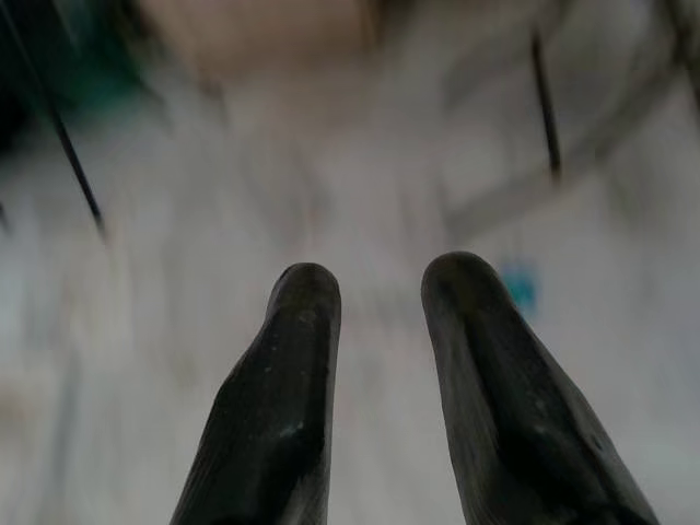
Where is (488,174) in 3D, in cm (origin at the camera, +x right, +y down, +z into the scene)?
(28.0, -18.0, 92.0)

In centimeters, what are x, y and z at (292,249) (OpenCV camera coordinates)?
(-13.1, -2.5, 95.8)

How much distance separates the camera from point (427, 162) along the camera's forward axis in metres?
0.976

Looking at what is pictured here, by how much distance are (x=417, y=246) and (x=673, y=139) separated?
1.774 feet

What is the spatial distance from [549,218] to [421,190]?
0.848 feet

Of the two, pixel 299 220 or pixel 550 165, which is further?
pixel 299 220

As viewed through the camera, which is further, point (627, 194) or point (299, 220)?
point (299, 220)

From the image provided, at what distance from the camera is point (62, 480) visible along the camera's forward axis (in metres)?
0.857

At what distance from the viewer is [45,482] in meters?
0.866

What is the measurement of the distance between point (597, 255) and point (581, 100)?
0.360 meters

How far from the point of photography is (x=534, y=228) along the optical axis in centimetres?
85.3

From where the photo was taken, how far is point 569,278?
31.86 inches

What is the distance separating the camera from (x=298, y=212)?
3.312ft

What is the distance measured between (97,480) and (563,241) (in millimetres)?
991

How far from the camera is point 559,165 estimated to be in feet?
2.466

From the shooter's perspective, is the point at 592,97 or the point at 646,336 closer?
the point at 646,336

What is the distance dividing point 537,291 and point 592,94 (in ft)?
1.529

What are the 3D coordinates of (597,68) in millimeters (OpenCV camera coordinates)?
(536, -424, 969)

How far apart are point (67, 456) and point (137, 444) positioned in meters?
0.161

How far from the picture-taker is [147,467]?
2.693 feet

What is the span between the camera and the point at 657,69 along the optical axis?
3.036 ft
